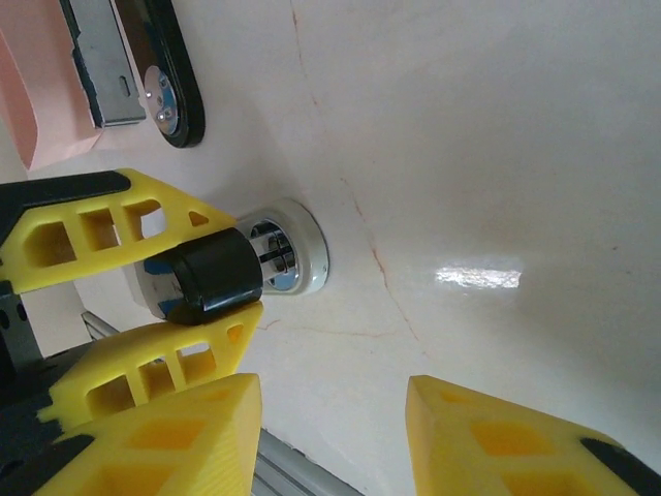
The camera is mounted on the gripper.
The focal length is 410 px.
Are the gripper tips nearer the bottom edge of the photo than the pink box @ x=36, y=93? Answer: Yes
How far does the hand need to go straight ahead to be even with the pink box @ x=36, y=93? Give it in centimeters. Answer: 14.4 centimeters
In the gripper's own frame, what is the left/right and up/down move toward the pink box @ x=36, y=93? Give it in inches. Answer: Left 5.9 inches / up 2.0 inches
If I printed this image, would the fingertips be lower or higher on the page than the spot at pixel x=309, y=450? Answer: Higher
